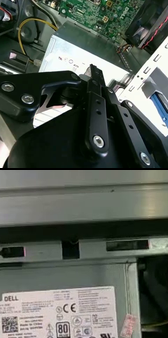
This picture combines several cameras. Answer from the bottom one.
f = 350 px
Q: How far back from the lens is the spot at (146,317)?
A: 15.1 inches
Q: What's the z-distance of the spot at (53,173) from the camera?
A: 15.5 inches
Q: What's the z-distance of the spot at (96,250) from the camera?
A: 8.7 inches
